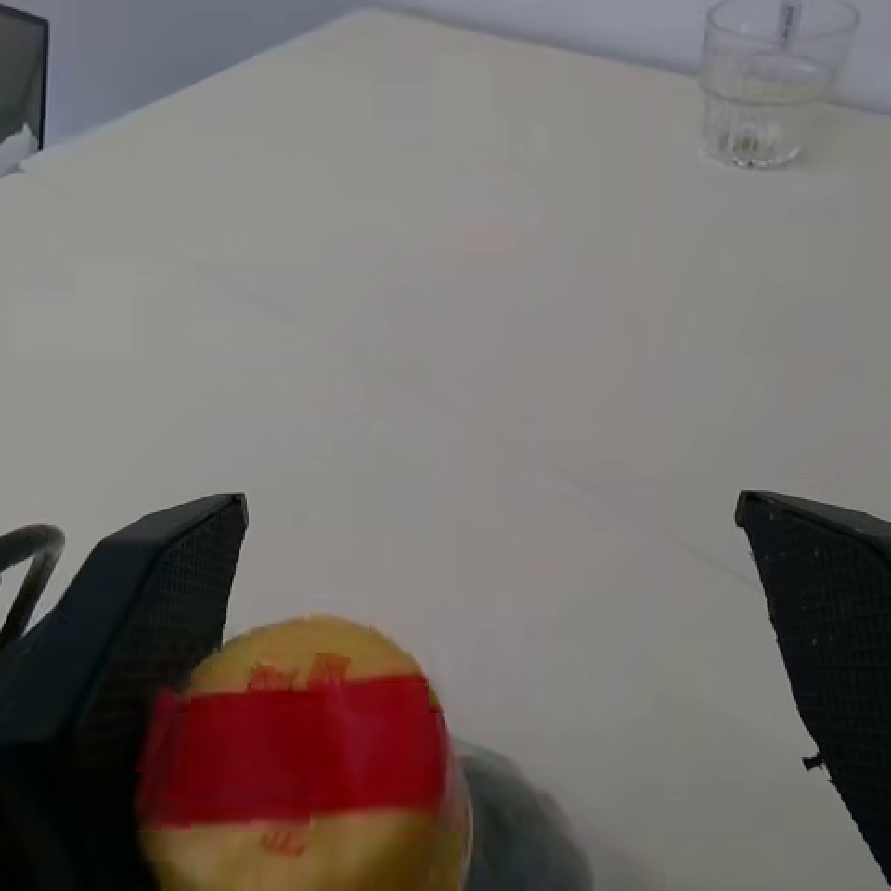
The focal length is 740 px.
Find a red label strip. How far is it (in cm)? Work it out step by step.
Location: (294, 756)
Endpoints: (141, 763), (446, 742)
Size in pixels = sqrt((446 - 141)^2 + (763 - 742)^2) = 306 px
Actual size ≈ 2.8 cm
Depth = focal length * actual size / size in pixels = 740 * 2.8 / 306 = 6.8 cm
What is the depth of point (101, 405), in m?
0.364
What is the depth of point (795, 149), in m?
0.446
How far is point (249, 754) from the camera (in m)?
0.067
